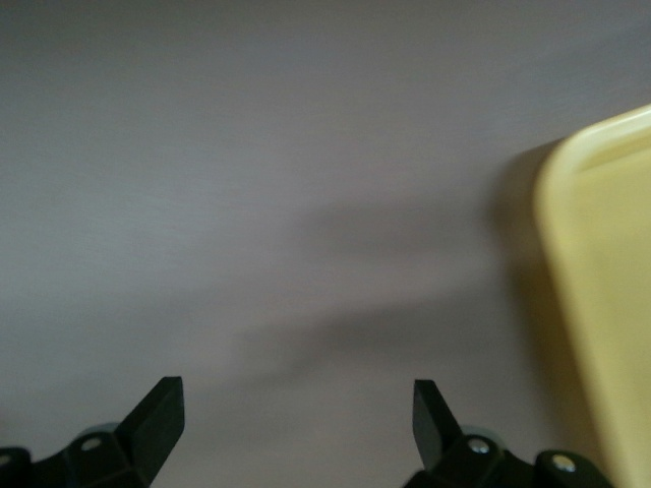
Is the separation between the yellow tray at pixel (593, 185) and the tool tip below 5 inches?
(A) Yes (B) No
B
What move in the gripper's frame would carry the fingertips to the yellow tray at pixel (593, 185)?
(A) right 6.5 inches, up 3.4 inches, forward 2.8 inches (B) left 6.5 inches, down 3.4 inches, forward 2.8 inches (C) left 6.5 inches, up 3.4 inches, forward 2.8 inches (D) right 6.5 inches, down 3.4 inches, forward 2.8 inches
A
